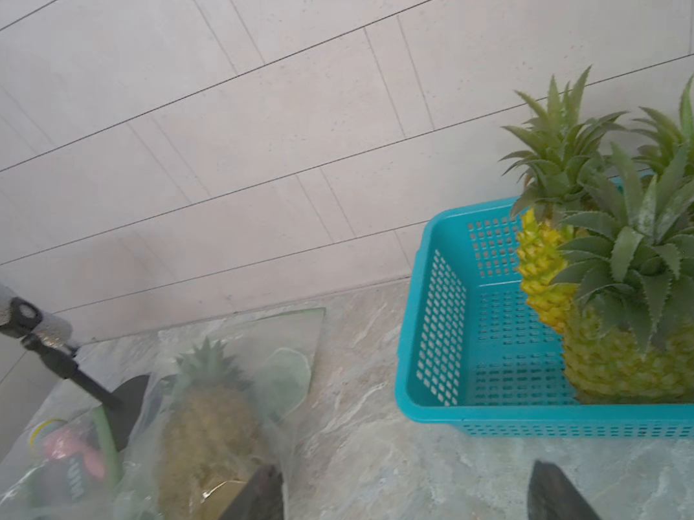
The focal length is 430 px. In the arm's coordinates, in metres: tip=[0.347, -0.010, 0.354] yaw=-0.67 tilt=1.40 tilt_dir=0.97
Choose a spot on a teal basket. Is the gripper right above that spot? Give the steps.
Teal basket: at (475, 347)
Where the gripper would land: below the picture
Gap right in the picture ≈ -0.034 m
Gap up in the picture ≈ 0.299 m
Picture right, in the arm's axes = (cos(yaw), sin(yaw)) = (cos(-0.67), sin(-0.67)) = (0.784, -0.621)
Picture up, in the arm's axes = (-sin(yaw), cos(yaw)) = (0.621, 0.784)
Move = gap right · picture right + gap up · picture up = -0.034 · (0.784, -0.621) + 0.299 · (0.621, 0.784) = (0.159, 0.256) m
Target = tip + move = (0.347, -0.010) + (0.159, 0.256) = (0.506, 0.246) m
Length of the move = √(0.159² + 0.256²) = 0.301 m
Lined up (within 0.02 m)? 0.301 ≥ 0.02, so no
